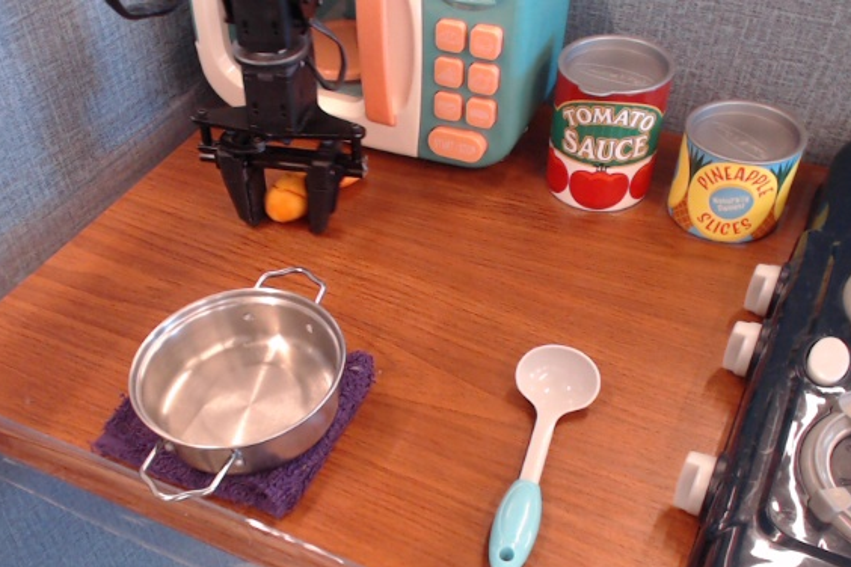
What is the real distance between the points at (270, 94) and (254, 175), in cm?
6.9
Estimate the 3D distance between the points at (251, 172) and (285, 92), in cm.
7.5
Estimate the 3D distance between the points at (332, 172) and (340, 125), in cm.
2.7
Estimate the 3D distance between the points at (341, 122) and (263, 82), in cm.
5.1
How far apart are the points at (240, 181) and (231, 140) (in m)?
0.024
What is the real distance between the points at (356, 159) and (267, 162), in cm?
5.5
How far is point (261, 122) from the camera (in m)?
0.517
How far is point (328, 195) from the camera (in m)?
0.535
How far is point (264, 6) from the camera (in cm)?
47.0
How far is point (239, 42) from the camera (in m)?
0.486
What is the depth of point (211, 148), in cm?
54.4
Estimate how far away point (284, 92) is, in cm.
50.0
